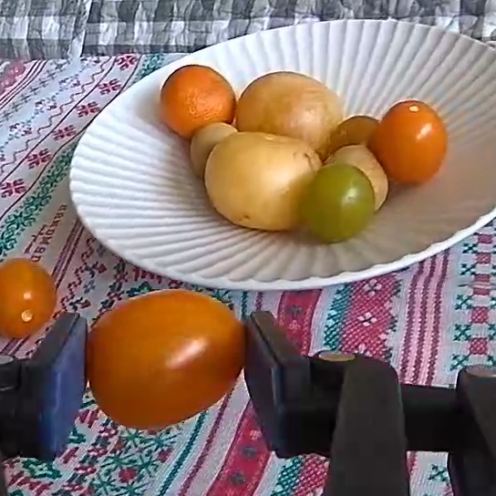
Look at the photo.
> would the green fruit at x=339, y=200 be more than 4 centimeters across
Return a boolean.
false
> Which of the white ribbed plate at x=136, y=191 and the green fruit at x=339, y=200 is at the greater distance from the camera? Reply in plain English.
Between the white ribbed plate at x=136, y=191 and the green fruit at x=339, y=200, the more distant from the lens is the white ribbed plate.
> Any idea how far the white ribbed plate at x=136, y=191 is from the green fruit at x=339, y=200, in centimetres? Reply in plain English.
The segment joining the white ribbed plate at x=136, y=191 and the green fruit at x=339, y=200 has a length of 9.9 centimeters.
